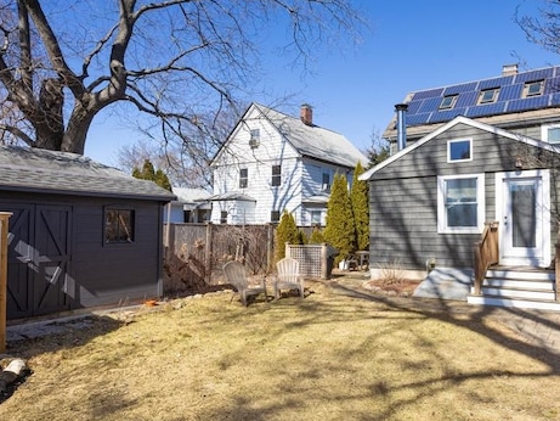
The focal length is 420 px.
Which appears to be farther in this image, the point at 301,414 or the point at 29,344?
the point at 29,344

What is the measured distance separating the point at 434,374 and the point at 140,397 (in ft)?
10.0

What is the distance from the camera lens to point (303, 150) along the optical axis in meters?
22.2

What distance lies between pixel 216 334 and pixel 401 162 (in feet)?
23.2

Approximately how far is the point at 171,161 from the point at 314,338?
10598mm

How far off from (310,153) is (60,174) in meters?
15.4

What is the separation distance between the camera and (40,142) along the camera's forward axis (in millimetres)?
13531

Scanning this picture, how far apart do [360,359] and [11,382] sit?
384 centimetres

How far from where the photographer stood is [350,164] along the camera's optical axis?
2508 cm

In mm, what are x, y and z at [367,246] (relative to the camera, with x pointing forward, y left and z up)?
(15244, -3268, -1334)

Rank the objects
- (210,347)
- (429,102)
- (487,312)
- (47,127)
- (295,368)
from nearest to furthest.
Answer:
(295,368) < (210,347) < (487,312) < (47,127) < (429,102)

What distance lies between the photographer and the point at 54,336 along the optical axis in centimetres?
658

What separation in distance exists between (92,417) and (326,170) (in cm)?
2101

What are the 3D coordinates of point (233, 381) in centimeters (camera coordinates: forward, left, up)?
(446, 48, -181)

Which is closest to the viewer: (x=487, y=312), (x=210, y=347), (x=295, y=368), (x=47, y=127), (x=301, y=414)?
(x=301, y=414)

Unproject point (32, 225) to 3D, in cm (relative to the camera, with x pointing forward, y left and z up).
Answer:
(742, 408, -26)

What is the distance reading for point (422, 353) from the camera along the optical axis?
202 inches

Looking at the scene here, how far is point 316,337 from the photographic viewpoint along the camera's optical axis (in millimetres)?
6030

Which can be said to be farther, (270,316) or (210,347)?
(270,316)

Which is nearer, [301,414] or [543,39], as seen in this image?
[301,414]

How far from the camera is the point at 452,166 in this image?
33.7ft

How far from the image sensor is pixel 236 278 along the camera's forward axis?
8.88 metres

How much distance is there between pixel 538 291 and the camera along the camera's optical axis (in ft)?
25.1
